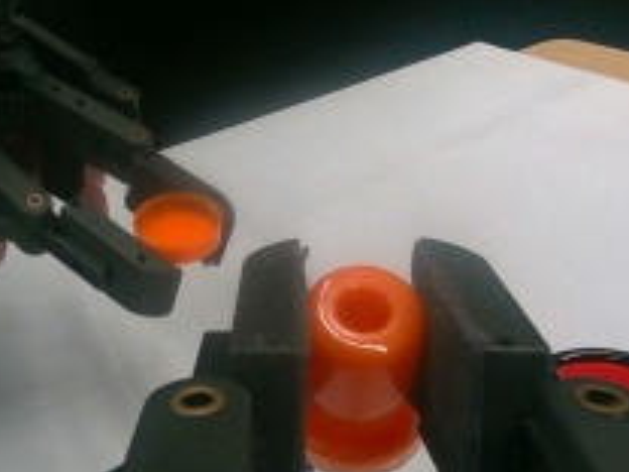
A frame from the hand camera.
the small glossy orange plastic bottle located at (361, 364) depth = 4in
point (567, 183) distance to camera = 15in
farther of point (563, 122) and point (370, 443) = Point (563, 122)
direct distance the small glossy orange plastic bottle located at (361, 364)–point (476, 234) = 11in
